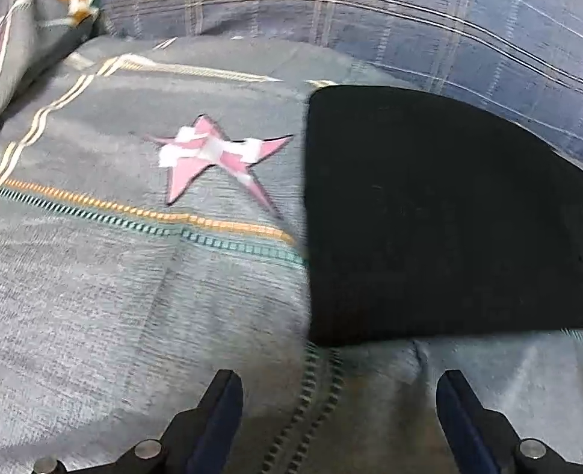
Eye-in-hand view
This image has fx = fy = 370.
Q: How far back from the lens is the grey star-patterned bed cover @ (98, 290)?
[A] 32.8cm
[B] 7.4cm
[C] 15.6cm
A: C
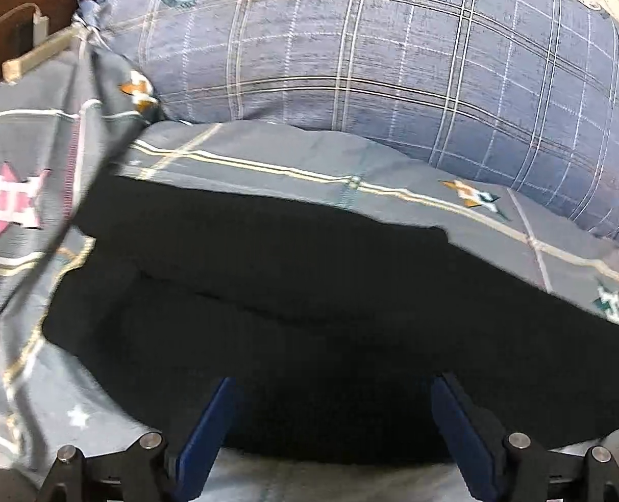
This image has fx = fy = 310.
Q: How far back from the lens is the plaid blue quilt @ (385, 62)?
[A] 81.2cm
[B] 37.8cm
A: B
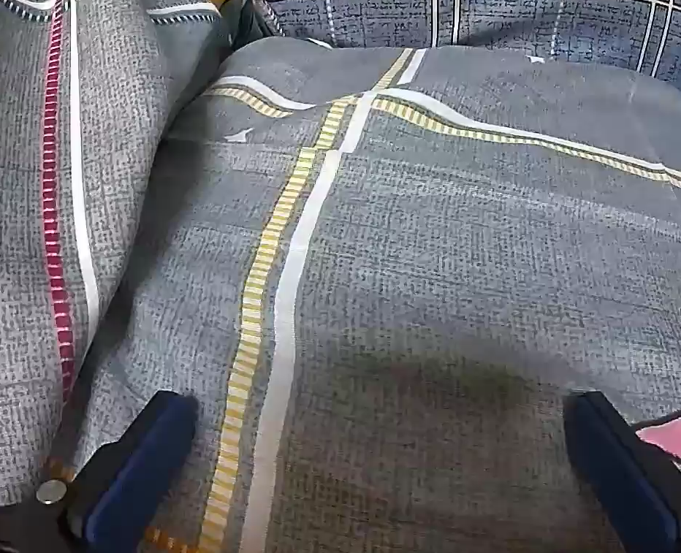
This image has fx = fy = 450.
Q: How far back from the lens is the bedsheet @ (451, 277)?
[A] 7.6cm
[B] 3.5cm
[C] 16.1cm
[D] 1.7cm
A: C
